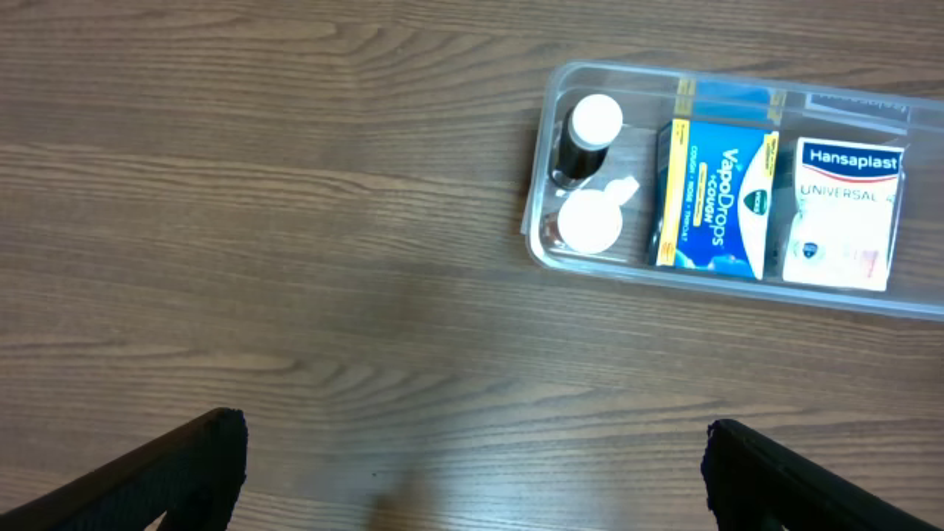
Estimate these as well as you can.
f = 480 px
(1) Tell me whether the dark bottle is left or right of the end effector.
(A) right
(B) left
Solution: (A)
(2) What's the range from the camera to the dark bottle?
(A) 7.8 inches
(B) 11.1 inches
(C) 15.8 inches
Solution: (B)
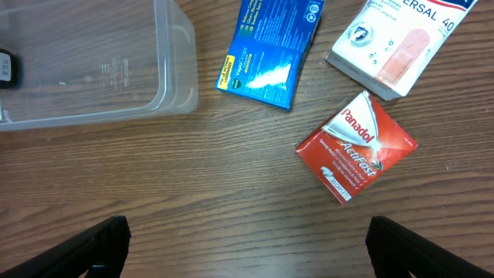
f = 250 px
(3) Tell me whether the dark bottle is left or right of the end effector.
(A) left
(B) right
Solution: (A)
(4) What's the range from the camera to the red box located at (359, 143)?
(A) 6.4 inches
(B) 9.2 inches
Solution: (B)
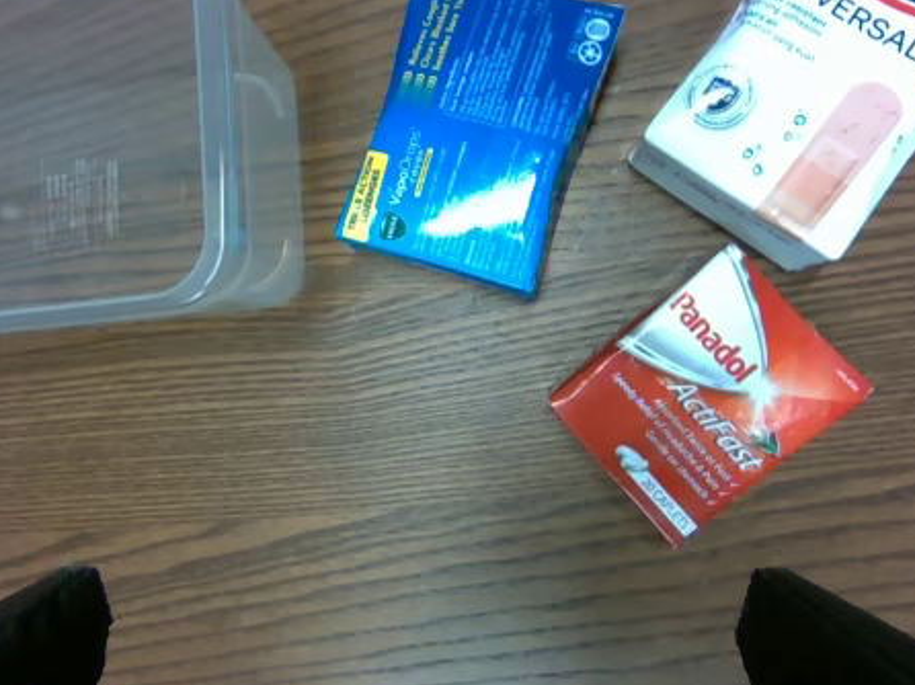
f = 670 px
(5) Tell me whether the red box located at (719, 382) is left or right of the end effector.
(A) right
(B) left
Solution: (A)
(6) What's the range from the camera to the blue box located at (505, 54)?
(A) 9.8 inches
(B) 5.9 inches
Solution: (A)
